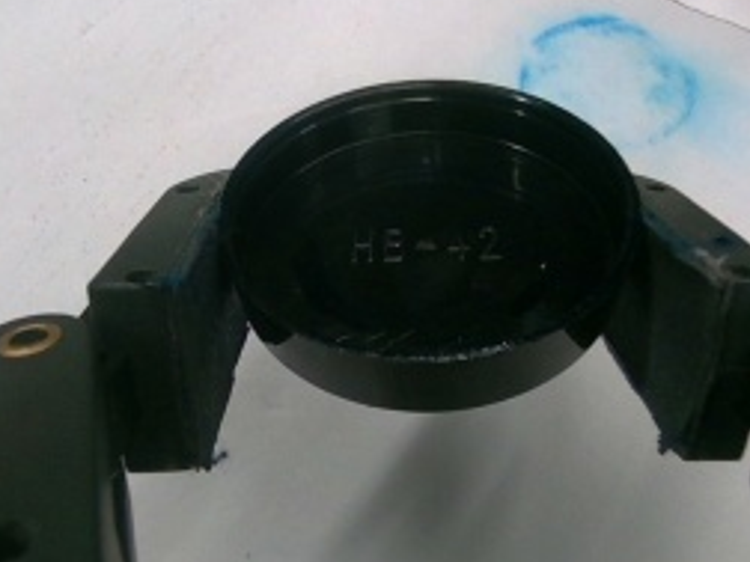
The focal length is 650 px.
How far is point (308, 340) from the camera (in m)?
0.081
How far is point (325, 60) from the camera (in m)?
0.192
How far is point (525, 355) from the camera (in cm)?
7.9
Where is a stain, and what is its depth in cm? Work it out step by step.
Pixel: (599, 66)
Endpoints: (540, 33), (688, 121)
Apparent size = sqrt((688 - 540)**2 + (121 - 33)**2) = 172 px
Actual size ~ 4.8 cm
Distance = focal length * actual size / apparent size = 650 * 4.8 / 172 = 18.1 cm
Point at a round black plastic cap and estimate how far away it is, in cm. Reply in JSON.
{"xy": [433, 224], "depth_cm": 10.5}
